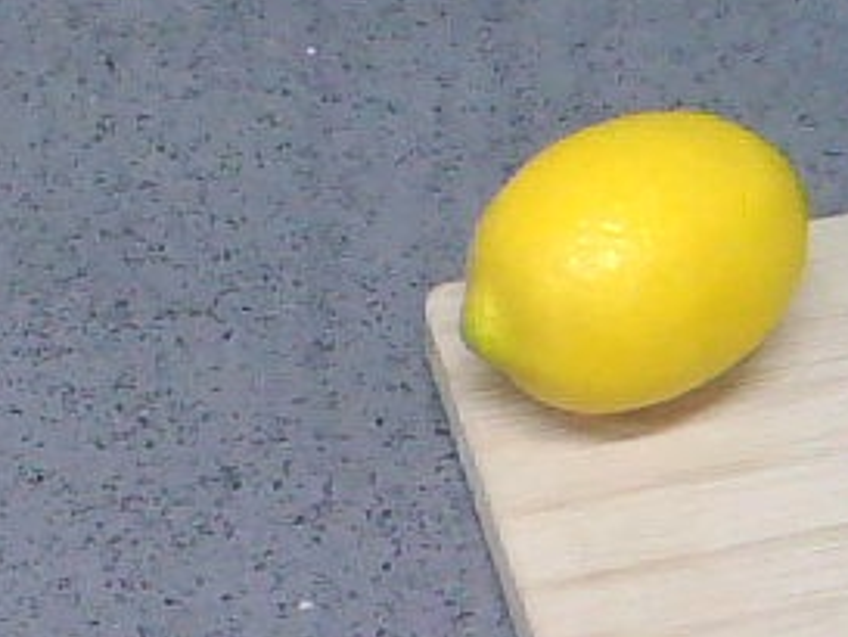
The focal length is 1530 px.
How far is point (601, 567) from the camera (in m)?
0.351
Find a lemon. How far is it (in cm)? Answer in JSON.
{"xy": [635, 259], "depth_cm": 33.3}
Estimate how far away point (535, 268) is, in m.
0.338
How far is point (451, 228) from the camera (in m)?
0.449
